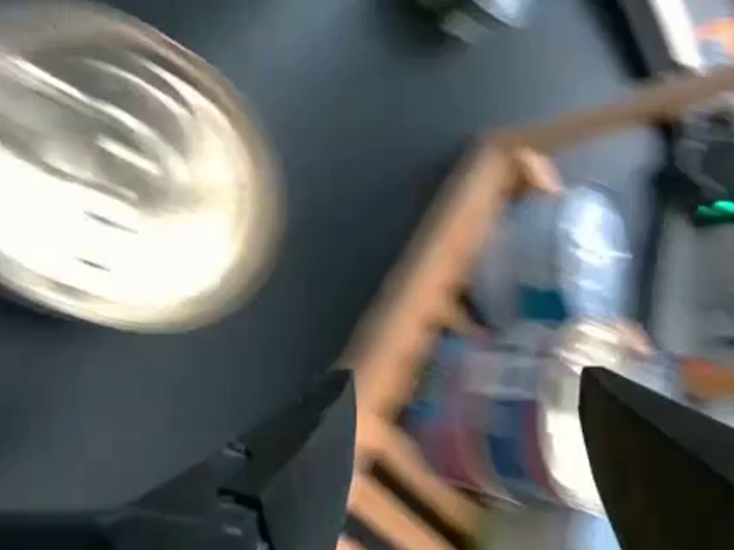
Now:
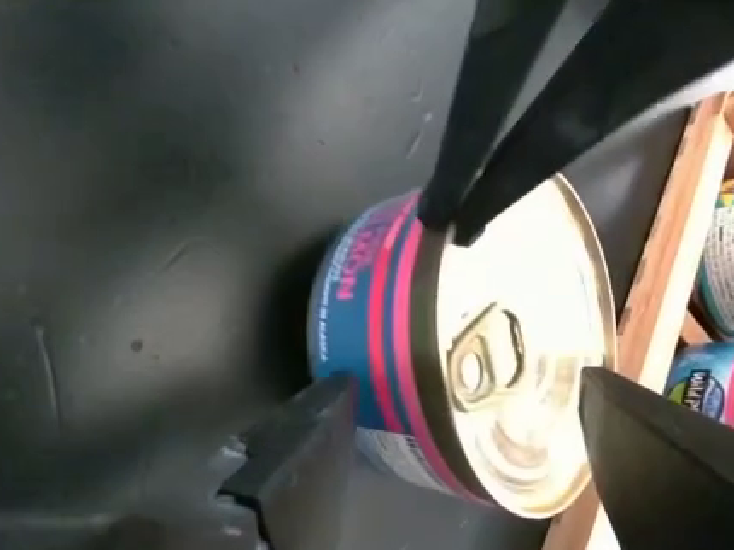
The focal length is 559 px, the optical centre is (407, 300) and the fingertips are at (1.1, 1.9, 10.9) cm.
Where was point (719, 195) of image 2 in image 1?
[493, 209]
